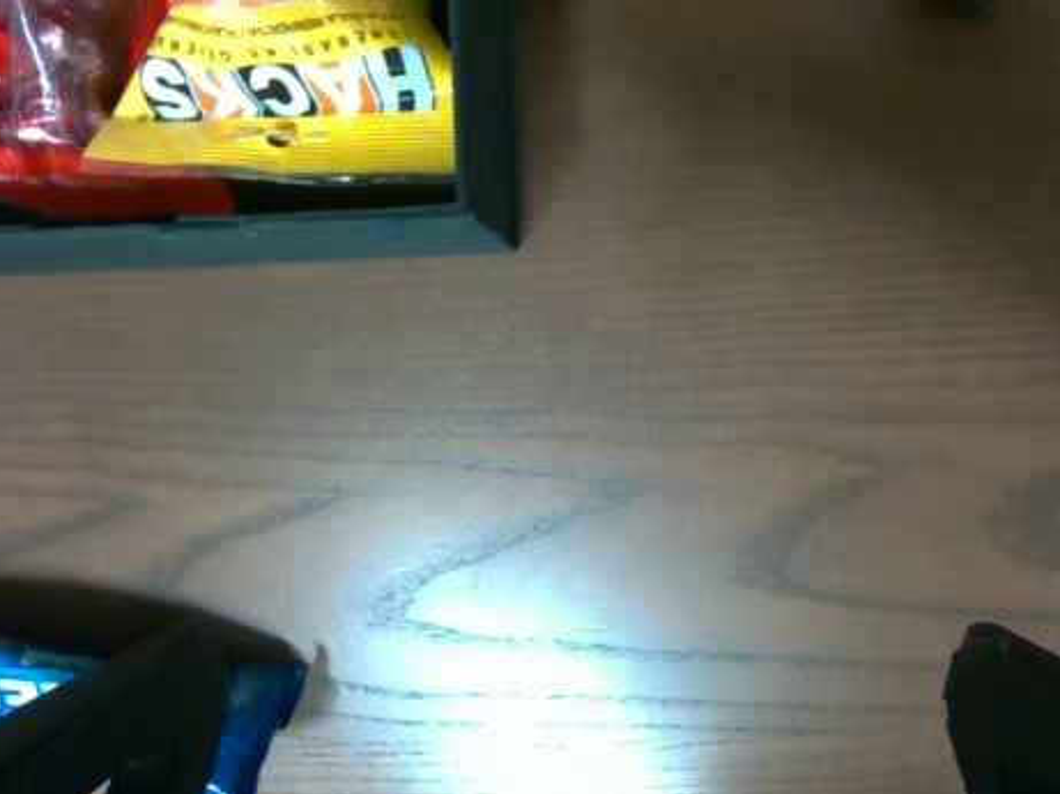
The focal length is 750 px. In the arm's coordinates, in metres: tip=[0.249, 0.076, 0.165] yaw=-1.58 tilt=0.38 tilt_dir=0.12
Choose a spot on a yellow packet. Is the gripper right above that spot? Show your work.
Yellow packet: pixel (283, 88)
Where the gripper would land: (609, 483)
Error right in the image: about -0.093 m
Error up in the image: about 0.121 m
Image right, in the arm's axes = (cos(yaw), sin(yaw)) = (cos(-1.58), sin(-1.58)) = (-0.009, -1.000)
Image up, in the arm's axes = (-sin(yaw), cos(yaw)) = (1.000, -0.009)
Move = error right * image right + error up * image up = -0.093 * (-0.009, -1.000) + 0.121 * (1.000, -0.009) = (0.122, 0.092) m
Target = tip + move = (0.249, 0.076) + (0.122, 0.092) = (0.371, 0.168) m
Length of the move = sqrt(0.122^2 + 0.092^2) = 0.153 m
Lined up (within 0.02 m)? 0.153 >= 0.02, so no
